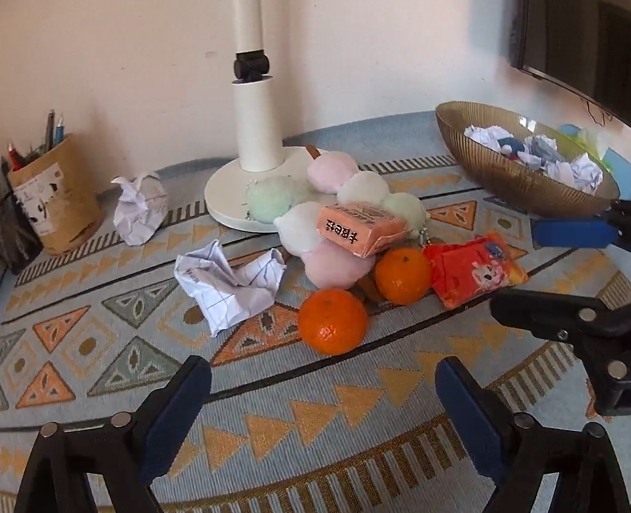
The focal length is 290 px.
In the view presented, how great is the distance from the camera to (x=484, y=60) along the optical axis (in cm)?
35.4

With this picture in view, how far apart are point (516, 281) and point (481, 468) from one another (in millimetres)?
169

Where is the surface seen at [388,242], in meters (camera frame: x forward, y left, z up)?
(0.189, -0.048, 0.009)

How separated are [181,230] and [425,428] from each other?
0.856 feet

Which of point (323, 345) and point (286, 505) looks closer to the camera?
point (286, 505)

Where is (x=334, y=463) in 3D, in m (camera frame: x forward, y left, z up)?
(0.120, -0.009, -0.103)

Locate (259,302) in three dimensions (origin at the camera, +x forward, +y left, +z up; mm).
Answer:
(176, 35, -28)

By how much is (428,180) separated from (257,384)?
0.926ft

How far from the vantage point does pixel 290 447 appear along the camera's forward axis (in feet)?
0.419

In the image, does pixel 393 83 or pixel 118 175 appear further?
pixel 393 83

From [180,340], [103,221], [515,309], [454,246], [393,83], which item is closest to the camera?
[515,309]

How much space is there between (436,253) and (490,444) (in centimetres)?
15.9

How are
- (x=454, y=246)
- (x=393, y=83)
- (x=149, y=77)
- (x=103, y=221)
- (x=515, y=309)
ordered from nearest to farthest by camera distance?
(x=515, y=309), (x=454, y=246), (x=149, y=77), (x=103, y=221), (x=393, y=83)

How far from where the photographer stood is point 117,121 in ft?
0.880

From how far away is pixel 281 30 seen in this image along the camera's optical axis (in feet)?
0.885

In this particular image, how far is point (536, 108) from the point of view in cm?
44.6

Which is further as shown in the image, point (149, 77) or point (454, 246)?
point (149, 77)

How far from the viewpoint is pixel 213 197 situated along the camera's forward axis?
270 millimetres

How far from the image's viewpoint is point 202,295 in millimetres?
172

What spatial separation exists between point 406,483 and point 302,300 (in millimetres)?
134

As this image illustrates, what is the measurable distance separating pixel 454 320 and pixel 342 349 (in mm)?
85

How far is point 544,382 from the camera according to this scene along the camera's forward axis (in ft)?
0.449

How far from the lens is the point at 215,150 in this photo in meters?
0.347
